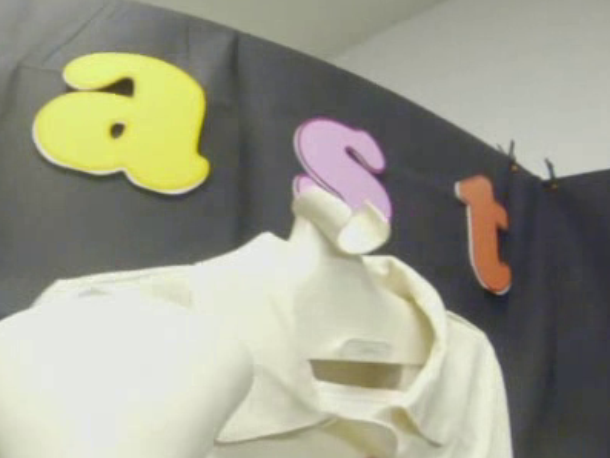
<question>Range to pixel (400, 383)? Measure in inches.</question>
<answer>Close to 12.2 in.</answer>
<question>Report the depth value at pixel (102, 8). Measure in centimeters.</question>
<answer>Looks like 71.3 cm.</answer>
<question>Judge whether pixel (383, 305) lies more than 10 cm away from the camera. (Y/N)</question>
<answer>Y.</answer>
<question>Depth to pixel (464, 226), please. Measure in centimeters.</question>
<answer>98.8 cm from the camera.</answer>
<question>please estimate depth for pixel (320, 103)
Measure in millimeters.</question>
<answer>Roughly 877 mm.</answer>
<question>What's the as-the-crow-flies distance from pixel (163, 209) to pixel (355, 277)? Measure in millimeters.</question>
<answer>Somewhere around 365 mm.</answer>
